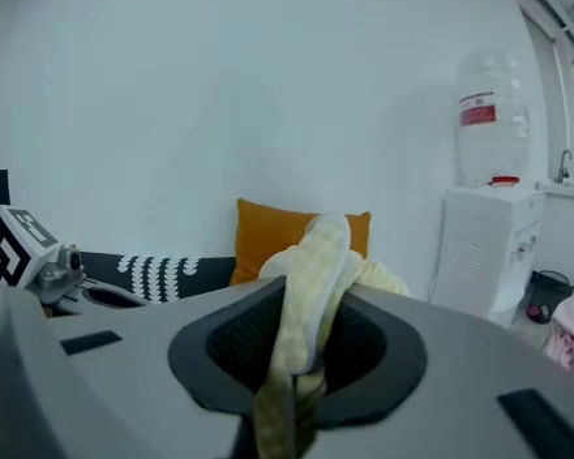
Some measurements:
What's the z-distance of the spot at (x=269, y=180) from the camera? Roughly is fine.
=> 59 cm
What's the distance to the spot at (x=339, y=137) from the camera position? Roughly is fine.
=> 56 cm
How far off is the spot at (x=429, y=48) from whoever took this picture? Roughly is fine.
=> 45 cm
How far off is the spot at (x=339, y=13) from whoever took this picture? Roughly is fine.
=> 41 cm
